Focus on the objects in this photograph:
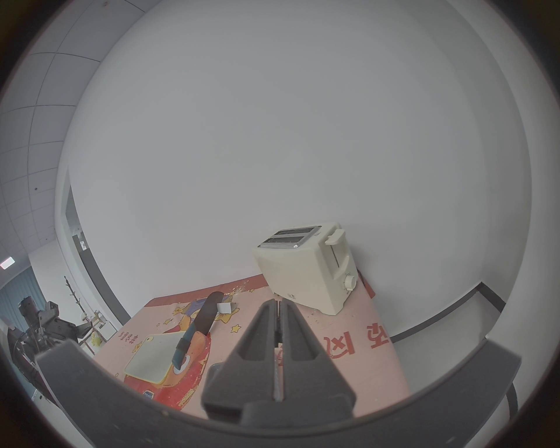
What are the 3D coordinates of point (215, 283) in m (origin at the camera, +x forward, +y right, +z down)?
(0.635, -0.291, 0.277)

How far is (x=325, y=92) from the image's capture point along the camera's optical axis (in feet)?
1.202

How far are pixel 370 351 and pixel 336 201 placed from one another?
1.322 feet

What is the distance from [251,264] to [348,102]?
2.160ft

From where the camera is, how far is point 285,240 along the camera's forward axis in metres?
0.352

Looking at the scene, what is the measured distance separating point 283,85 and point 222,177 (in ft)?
1.221

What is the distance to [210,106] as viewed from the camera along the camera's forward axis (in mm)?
425

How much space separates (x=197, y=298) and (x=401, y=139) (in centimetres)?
99.7

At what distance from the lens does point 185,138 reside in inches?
18.63

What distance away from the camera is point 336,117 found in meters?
0.390

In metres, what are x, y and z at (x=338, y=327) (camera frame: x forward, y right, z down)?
(0.246, 0.114, 0.202)

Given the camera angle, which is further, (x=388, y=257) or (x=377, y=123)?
(x=388, y=257)

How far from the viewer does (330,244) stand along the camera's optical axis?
0.845ft

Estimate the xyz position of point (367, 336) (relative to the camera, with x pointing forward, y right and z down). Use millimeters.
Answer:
(201, 153, 196)

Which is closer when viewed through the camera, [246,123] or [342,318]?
[342,318]

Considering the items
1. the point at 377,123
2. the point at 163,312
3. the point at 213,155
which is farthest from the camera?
the point at 163,312

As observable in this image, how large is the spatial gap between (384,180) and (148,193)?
958 mm

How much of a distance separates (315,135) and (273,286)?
0.467 meters

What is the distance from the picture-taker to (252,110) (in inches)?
16.54

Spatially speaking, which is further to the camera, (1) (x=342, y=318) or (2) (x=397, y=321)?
(2) (x=397, y=321)

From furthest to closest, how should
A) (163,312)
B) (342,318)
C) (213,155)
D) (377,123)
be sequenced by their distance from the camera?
(163,312) → (213,155) → (377,123) → (342,318)

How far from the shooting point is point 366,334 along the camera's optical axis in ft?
0.673

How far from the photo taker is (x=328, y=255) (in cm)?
27.0
